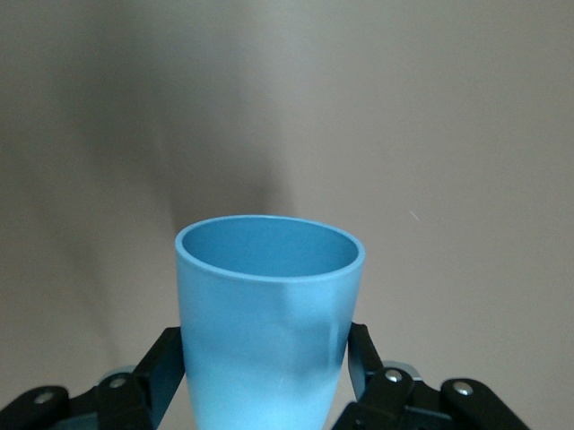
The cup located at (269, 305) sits twelve centimetres from the camera.
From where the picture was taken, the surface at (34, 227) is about twenty-four centimetres away.
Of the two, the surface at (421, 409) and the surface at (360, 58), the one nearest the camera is the surface at (421, 409).
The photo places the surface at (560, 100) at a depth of twenty-nine centimetres.
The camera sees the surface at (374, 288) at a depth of twenty-eight centimetres.
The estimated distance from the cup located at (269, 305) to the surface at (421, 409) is six centimetres.
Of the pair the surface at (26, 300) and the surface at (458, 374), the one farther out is the surface at (458, 374).
